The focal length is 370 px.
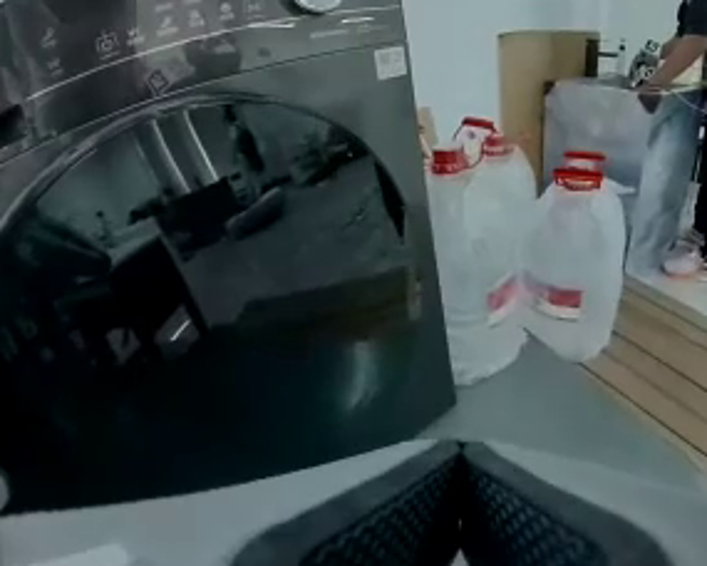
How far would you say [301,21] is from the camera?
33.1cm

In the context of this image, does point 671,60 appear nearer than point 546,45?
Yes

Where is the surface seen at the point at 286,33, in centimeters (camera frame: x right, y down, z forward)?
(-7.7, -23.8, 33.2)

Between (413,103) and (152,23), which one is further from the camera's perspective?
(413,103)

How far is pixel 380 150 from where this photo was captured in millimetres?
430

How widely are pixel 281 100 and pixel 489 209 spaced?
42.6 cm

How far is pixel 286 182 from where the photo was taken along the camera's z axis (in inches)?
15.54

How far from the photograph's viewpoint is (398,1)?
1.163 feet

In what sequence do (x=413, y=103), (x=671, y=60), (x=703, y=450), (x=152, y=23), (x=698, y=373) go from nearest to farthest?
(x=152, y=23), (x=413, y=103), (x=703, y=450), (x=698, y=373), (x=671, y=60)

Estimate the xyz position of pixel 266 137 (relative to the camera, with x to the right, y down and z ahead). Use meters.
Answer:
(-0.091, -0.142, 0.369)

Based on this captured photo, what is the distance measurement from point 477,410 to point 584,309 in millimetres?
353

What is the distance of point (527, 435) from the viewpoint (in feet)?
2.179

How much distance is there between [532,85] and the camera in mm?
1266

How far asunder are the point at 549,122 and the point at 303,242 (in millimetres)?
1375

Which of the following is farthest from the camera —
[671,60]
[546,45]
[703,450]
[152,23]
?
[546,45]

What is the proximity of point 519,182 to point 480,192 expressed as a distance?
1.229ft

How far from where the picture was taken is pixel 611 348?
87.5 cm

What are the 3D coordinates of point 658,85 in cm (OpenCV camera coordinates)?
(99.5, -68.1, 88.1)

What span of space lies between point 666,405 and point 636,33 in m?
1.896

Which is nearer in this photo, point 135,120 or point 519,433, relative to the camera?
point 135,120

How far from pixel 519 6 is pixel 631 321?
1.244 meters

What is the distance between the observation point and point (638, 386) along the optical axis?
0.752 meters

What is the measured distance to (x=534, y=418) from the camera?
0.688 metres
